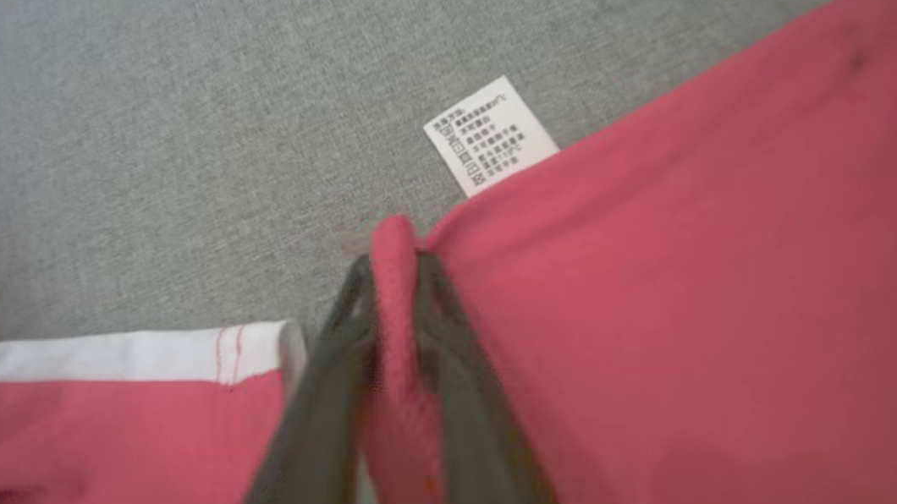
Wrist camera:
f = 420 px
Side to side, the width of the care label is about 0.026 meters.
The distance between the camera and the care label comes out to 0.108 meters.
